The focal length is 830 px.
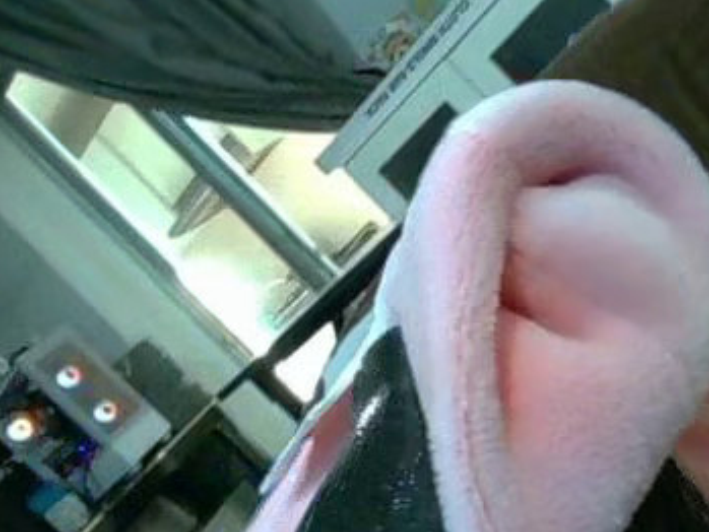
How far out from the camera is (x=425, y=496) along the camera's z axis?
0.196 ft

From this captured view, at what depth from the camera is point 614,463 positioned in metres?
0.06

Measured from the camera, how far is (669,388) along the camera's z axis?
0.206 feet

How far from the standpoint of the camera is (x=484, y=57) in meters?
1.54

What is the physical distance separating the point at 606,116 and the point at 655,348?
0.02m

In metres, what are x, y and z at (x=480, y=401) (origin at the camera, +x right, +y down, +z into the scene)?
(0.009, 0.010, 0.061)

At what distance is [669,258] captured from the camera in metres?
0.07

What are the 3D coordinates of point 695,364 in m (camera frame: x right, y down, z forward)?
(0.027, 0.008, 0.064)

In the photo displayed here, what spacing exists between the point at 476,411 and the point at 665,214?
0.03m

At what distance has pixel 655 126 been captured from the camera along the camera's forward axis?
0.242 ft

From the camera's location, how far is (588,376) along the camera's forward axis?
63 millimetres

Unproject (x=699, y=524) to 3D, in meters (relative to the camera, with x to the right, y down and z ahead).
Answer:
(0.026, 0.020, 0.060)

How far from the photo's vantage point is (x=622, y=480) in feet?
0.19

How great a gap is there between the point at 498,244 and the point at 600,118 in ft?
0.05

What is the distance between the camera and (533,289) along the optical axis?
0.222 ft
